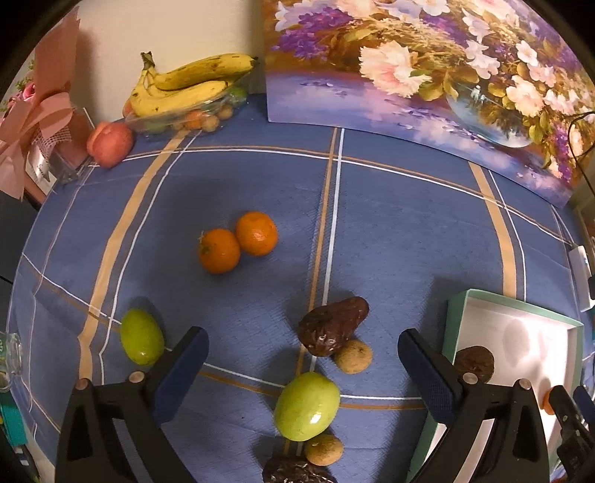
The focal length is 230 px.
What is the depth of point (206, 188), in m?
0.22
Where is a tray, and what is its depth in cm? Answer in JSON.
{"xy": [486, 317], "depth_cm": 15.9}
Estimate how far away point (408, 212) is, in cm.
20.0
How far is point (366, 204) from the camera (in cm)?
20.4
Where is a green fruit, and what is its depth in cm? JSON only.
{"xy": [306, 406], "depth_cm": 11.6}
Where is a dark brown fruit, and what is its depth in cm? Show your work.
Position in the image: (327, 326)
Edge pixels: (320, 306), (348, 339)
Span in pixels = √((348 - 320)² + (339 - 306)²) = 43 px
Actual span ≈ 2.9 cm
Distance = focal length × actual span / span in pixels = 230 × 2.9 / 43 = 15.5 cm
